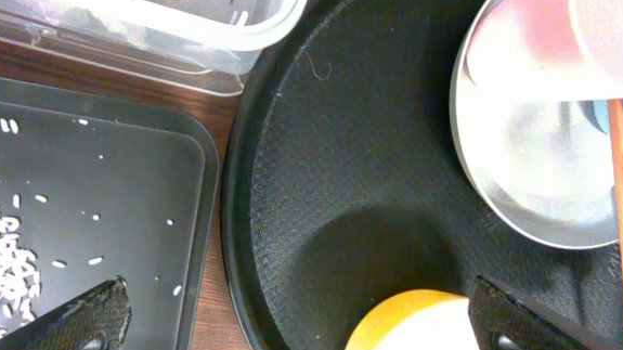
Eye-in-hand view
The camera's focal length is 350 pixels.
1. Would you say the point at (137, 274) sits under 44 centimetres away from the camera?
Yep.
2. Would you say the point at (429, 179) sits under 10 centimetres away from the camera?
Nope.
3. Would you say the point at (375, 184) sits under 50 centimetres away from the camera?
Yep.
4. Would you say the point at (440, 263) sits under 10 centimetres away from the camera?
Nope.
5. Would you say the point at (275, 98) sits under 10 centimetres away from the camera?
Nope.
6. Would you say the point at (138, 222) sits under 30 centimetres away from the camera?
Yep.
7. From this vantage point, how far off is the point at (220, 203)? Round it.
Approximately 19 centimetres.
